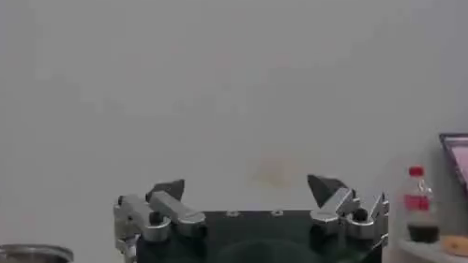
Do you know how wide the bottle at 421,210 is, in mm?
61 mm

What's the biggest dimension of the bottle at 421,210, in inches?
7 in

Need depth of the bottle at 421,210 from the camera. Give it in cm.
71 cm

